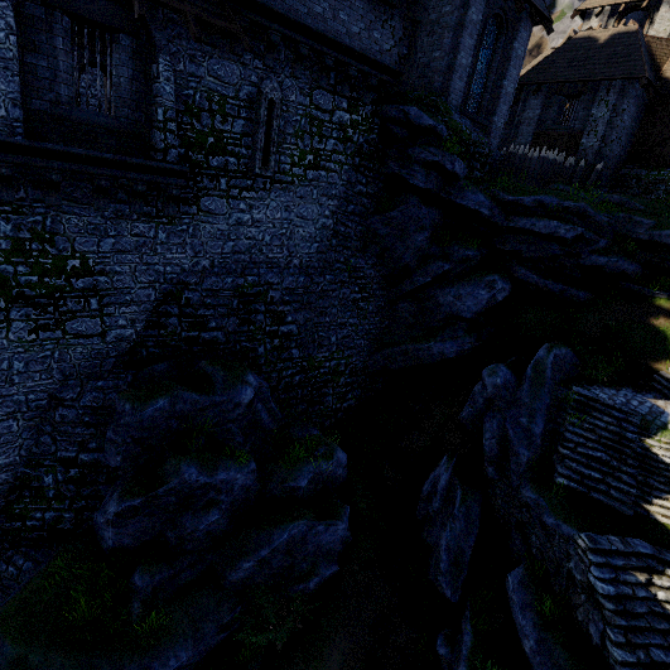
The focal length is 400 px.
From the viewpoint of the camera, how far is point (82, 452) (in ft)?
37.8

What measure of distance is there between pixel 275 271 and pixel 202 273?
2.61 m

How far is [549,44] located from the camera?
216 feet

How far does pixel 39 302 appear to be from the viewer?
33.2 ft

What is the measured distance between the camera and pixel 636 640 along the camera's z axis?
984 cm

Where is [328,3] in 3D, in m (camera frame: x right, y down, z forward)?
(-0.19, -9.69, 11.66)

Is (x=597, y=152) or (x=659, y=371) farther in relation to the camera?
(x=597, y=152)

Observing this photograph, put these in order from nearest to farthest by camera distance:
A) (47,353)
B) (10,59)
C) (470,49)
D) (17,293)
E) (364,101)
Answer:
(10,59)
(17,293)
(47,353)
(364,101)
(470,49)

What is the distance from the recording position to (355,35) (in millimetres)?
12607

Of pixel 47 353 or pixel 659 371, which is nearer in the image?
pixel 47 353

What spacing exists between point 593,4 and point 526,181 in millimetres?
16720

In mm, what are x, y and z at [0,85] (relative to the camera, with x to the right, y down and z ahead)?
(-6837, -5113, 8110)

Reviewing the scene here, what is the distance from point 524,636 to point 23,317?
51.0ft

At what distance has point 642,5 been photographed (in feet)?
80.0

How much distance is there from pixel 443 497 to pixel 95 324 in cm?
1301

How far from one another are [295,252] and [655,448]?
14.0m

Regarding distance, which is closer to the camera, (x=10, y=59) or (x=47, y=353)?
(x=10, y=59)

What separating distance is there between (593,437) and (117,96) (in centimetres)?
1744

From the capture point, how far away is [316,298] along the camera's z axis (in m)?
15.7

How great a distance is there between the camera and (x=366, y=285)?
17086 millimetres

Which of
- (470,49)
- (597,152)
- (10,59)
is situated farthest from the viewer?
(597,152)

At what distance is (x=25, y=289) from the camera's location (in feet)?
32.3

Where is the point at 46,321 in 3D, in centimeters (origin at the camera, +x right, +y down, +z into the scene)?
(-750, -37, 1038)
